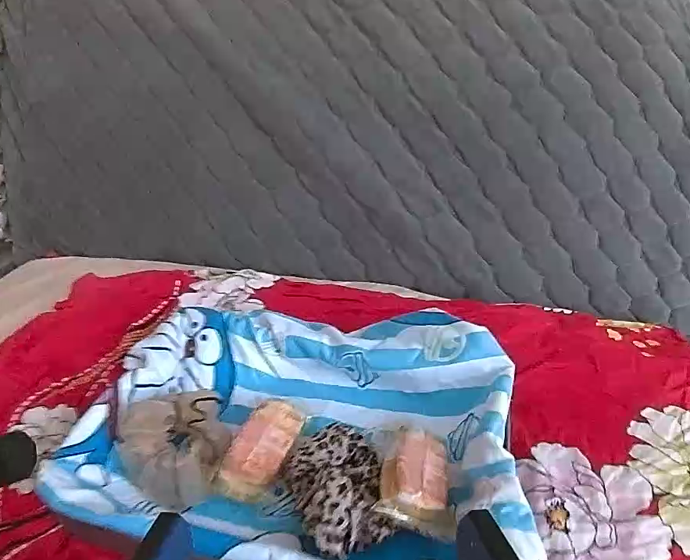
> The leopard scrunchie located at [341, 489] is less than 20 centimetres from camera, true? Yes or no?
no
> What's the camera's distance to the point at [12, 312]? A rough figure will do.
54 centimetres
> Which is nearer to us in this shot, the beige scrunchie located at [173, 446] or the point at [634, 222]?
the beige scrunchie located at [173, 446]
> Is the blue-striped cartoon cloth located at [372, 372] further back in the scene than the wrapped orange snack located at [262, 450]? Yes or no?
yes
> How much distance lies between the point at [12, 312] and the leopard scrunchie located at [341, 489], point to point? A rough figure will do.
54 centimetres
